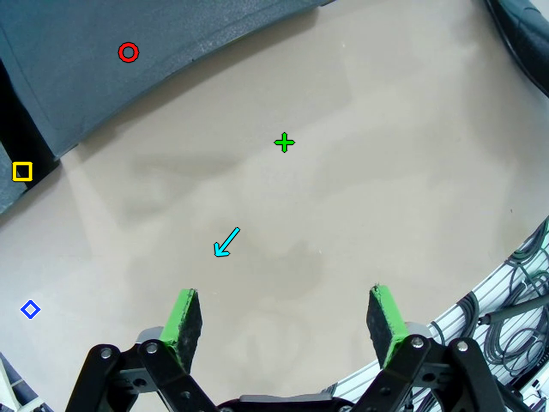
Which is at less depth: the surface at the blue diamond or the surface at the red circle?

The surface at the red circle

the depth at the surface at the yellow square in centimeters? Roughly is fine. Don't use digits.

Sixteen centimetres

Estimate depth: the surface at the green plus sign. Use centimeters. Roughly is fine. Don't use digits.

Twenty-three centimetres

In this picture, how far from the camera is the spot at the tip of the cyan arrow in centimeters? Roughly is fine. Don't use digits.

Twenty-four centimetres

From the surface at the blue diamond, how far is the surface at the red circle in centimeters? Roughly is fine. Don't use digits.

Twenty-seven centimetres

